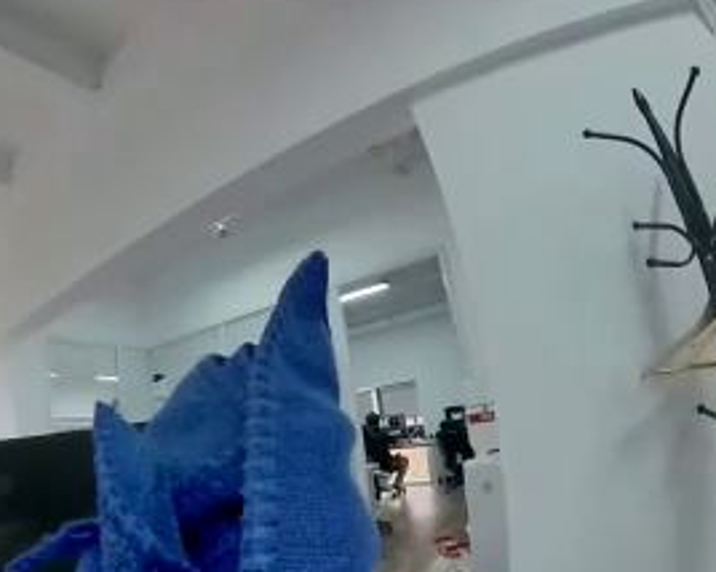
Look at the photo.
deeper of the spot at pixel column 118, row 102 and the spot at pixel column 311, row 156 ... the spot at pixel column 118, row 102
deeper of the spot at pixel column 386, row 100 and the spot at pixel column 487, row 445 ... the spot at pixel column 487, row 445
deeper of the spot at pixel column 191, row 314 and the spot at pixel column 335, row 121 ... the spot at pixel column 191, row 314
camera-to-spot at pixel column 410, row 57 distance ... 1.43 m
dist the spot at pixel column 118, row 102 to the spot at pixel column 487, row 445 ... 2.96 m
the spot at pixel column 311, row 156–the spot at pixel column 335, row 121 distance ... 0.20 m
